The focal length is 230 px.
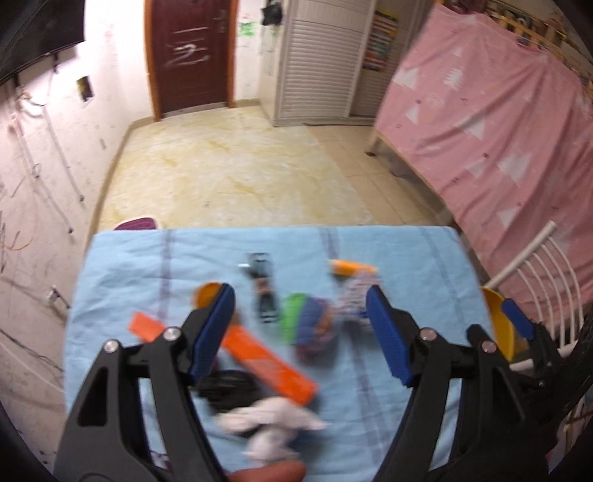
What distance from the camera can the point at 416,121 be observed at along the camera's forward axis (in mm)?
1294

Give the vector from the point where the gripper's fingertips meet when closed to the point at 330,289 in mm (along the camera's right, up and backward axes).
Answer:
(35, -26, -119)

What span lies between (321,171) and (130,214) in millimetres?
1348

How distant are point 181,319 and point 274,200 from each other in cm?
121.4

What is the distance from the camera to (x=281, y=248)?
0.887ft

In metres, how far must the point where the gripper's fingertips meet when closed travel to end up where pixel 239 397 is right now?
0.098

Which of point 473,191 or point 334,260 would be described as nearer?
point 334,260

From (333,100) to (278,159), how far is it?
3.016ft

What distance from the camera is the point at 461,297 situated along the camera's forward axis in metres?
0.261

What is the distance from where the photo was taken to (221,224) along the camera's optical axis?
121.6 cm

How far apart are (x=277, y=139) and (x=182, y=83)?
124.6 cm

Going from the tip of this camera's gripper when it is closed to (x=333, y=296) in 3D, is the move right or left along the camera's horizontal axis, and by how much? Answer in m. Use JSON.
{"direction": "right", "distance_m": 0.037}

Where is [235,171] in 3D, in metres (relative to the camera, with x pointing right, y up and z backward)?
(-0.447, 0.434, -1.499)

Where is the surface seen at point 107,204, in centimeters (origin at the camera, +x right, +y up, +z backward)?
(-134.7, 21.1, -116.9)

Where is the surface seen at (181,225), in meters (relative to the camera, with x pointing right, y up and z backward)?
(-0.671, 0.049, -1.169)

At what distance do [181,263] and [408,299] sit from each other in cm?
27.6

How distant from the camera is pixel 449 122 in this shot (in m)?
1.088

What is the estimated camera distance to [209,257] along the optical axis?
0.250 metres

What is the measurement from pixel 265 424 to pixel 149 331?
13.2cm

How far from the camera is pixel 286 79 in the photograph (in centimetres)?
159.9

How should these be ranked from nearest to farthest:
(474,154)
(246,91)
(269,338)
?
(269,338)
(474,154)
(246,91)

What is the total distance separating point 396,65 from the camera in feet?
5.772

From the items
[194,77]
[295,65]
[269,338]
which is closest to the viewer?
[269,338]

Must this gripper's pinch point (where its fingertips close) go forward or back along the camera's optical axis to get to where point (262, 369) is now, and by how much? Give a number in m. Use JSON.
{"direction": "forward", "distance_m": 0.037}

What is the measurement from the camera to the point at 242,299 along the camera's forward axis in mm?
227

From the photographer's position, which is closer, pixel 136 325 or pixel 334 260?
pixel 136 325

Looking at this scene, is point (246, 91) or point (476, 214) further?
point (246, 91)
